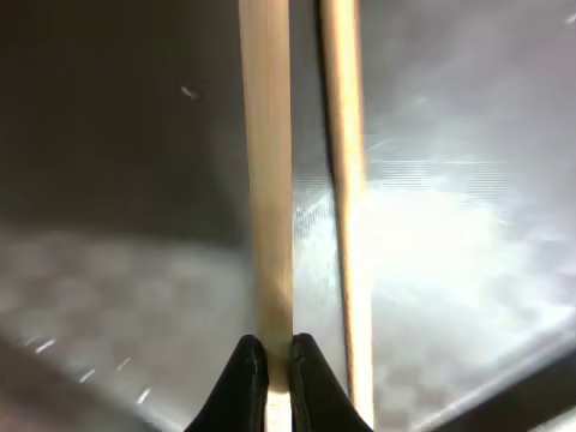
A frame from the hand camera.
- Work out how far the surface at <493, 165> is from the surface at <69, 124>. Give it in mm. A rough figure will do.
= 120
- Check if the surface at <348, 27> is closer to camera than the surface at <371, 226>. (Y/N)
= Y.
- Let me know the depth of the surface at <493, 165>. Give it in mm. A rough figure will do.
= 116
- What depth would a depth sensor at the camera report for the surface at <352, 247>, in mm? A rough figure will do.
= 122
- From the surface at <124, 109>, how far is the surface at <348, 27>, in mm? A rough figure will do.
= 62
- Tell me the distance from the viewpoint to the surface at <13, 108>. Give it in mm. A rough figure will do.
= 100
